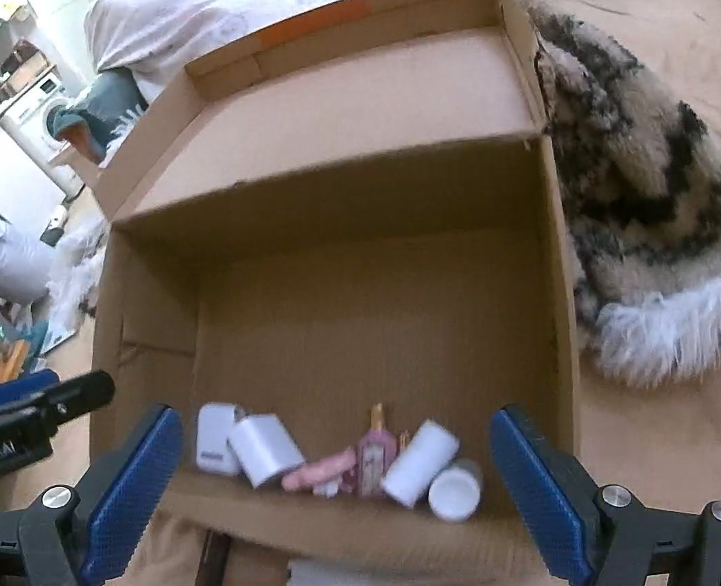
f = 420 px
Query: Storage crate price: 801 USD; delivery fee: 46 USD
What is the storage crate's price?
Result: 801 USD
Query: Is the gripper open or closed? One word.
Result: Open
Query: Has the spot at pixel x=265, y=449 got more than 20 in of space between it and the camera? Reply YES or NO.
Result: NO
Query: How far back from the lens is the point at x=424, y=369?
Result: 10.3 in
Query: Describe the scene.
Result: An open cardboard box holds a few small white and pink items, including a pink bottle with a gold-coloured top. A black and cream furry textile lies to the right of the box, and a cluttered room with a front-loading machine is visible at the upper left. Two gripper fingers with blue pads reach in from the bottom of the view.
Query: Which one's further back, the white earbud case at pixel x=216, y=438 or the furry patterned blanket at pixel x=658, y=232?
Result: the white earbud case
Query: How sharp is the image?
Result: The image is a little soft and blurry, with fine details hard to make out.
Query: What is the depth separation between the point at x=449, y=556 and the point at x=247, y=396, the farther of the two?
Result: 6.0 in
